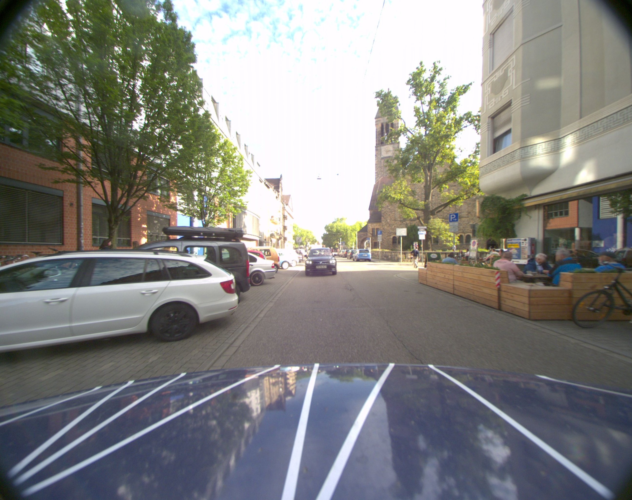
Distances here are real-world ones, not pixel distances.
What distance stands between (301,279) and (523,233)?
32.7 ft

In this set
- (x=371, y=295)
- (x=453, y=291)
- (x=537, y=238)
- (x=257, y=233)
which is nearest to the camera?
(x=453, y=291)

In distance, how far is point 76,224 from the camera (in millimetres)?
10725

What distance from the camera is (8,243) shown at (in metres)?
8.47

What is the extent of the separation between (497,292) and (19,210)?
650 inches

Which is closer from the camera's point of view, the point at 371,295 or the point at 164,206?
the point at 371,295

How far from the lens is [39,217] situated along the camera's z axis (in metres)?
9.42

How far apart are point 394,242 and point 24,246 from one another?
46980 millimetres

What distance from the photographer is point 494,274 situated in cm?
528

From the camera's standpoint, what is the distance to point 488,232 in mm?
9276

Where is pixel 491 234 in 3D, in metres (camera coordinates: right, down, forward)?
(7.78, -0.82, 9.89)

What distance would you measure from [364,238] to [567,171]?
62403mm

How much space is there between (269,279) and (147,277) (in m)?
5.86

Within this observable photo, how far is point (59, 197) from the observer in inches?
394

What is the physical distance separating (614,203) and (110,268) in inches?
719

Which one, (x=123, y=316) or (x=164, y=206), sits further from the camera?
(x=164, y=206)

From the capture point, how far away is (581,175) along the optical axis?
694cm

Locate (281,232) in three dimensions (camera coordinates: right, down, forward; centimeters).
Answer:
(-1017, -575, 6364)

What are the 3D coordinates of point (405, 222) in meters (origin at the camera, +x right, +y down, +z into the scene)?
(16.02, -5.43, 40.42)

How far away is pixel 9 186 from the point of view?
839cm

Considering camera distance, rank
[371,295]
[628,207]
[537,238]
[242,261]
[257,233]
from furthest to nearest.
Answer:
1. [257,233]
2. [628,207]
3. [537,238]
4. [371,295]
5. [242,261]

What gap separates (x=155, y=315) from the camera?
345cm
